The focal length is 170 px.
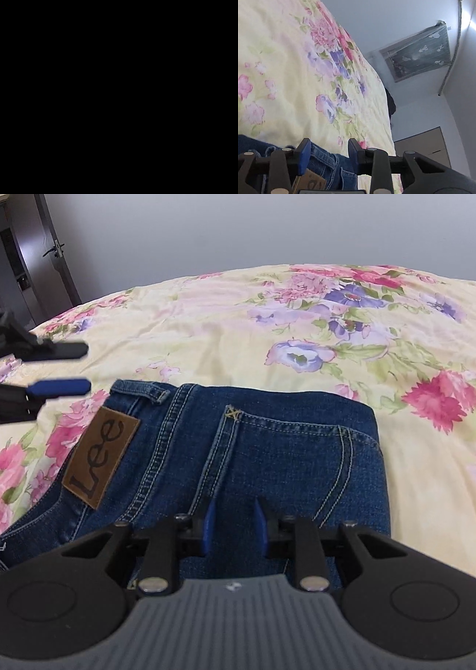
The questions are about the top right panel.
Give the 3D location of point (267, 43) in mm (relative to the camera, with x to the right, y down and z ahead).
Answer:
(-150, -93, 259)

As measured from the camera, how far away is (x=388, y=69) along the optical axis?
8.503ft

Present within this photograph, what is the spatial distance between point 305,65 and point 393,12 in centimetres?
177.5

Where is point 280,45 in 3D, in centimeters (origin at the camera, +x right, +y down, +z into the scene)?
(-14.0, -9.7, 29.2)

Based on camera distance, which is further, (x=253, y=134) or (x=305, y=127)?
(x=305, y=127)

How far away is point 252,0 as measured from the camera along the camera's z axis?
244 millimetres

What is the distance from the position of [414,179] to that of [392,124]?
332.7cm

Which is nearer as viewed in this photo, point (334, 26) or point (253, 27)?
point (253, 27)

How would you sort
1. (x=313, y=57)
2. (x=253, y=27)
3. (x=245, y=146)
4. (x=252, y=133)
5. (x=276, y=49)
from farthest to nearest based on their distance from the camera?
(x=313, y=57), (x=276, y=49), (x=253, y=27), (x=252, y=133), (x=245, y=146)

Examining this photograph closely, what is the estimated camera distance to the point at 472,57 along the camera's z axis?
215.2cm

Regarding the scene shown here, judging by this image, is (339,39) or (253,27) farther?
(339,39)

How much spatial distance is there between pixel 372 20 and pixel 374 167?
78.02 inches

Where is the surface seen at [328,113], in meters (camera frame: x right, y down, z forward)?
(-0.060, 0.035, 0.369)

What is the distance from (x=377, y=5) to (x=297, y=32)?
160.1 cm

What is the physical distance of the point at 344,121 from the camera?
43.4 cm

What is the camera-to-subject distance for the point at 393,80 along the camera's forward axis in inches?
109.98

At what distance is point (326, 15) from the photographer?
603 millimetres

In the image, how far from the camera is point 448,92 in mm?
3027

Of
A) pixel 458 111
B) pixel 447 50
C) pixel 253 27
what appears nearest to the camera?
pixel 253 27

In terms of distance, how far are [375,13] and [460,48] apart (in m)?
1.578

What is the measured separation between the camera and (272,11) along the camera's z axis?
30.0cm

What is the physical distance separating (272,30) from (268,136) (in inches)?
7.87

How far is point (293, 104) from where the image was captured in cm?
27.4
